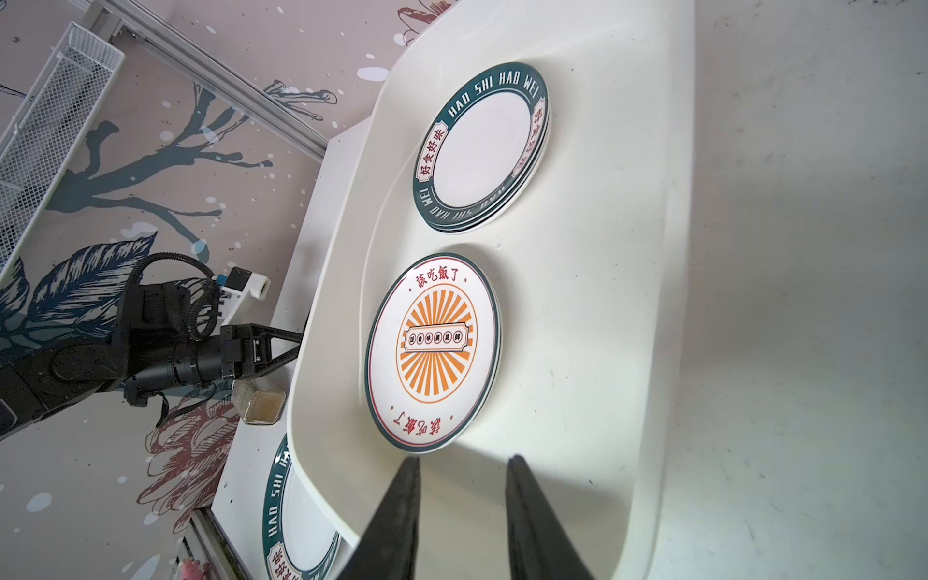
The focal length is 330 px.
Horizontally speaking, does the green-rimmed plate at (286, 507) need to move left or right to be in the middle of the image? right
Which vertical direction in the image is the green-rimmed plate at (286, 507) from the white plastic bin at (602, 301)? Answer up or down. down
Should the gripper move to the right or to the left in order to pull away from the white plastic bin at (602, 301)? left
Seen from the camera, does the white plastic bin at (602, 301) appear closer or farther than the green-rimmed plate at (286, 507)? closer
